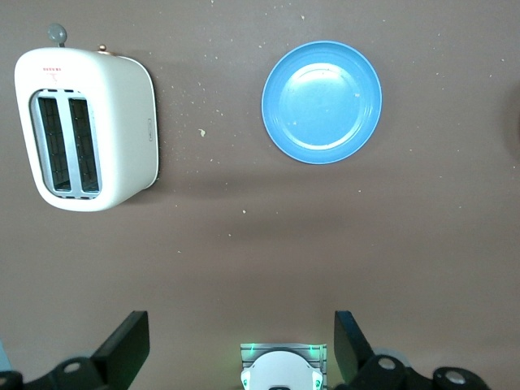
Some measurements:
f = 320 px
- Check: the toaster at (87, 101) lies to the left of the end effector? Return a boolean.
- true
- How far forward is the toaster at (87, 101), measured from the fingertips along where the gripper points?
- Moving straight along its axis, the tool tip reaches the level of the toaster at (87, 101) after 260 mm.
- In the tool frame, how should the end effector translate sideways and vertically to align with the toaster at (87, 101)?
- The alignment correction needed for the toaster at (87, 101) in gripper coordinates is 220 mm to the left and 167 mm up.
